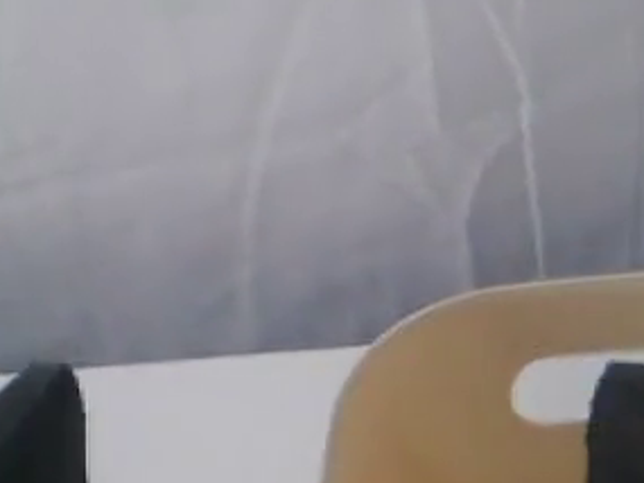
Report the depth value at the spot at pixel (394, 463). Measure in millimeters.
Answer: 334 millimeters
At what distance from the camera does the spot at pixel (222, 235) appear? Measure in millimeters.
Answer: 577 millimeters
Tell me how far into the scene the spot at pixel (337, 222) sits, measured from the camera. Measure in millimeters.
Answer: 570 millimeters
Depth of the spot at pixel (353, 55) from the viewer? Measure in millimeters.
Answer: 506 millimeters
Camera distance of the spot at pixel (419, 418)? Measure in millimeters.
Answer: 339 millimeters
